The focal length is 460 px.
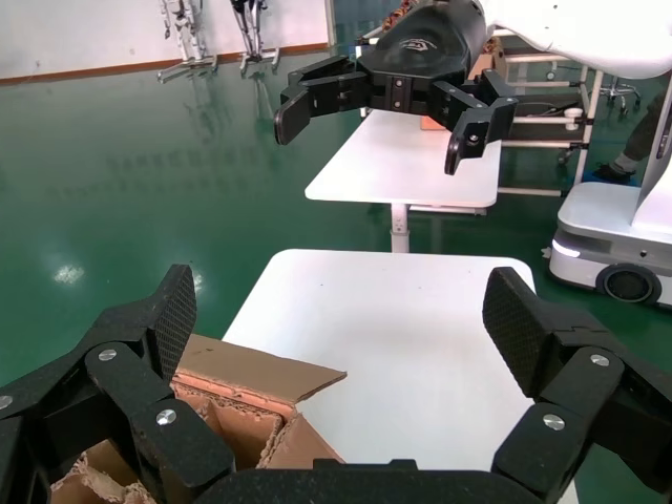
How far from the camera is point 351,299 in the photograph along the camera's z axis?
931mm

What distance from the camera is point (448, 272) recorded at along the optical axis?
0.976 m

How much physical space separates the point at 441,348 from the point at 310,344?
0.769ft

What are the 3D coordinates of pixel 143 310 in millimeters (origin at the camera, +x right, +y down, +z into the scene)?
(-54, 16, 126)

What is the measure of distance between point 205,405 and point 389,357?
1.434ft

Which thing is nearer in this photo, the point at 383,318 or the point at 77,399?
the point at 77,399

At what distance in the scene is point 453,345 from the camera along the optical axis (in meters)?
0.807

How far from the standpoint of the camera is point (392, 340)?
831mm

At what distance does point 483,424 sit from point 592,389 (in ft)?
2.088

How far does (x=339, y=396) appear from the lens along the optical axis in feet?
2.410

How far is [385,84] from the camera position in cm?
33.7

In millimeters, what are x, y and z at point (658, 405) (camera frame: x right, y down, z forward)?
(71, 34, 102)

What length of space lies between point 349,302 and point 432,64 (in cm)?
63.4

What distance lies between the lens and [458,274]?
3.178 feet

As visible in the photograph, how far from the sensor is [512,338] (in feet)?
0.471

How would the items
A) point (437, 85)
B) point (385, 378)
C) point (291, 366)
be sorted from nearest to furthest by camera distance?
point (437, 85), point (291, 366), point (385, 378)

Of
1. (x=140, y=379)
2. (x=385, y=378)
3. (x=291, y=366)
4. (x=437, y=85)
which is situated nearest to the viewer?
(x=140, y=379)

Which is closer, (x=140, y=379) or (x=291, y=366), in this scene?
(x=140, y=379)

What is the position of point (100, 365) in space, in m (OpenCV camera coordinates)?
(-0.054, 0.026, 0.101)

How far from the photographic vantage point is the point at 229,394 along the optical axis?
414mm

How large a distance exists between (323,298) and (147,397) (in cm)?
85.1

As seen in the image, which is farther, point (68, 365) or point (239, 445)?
point (239, 445)

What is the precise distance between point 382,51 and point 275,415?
0.308 metres
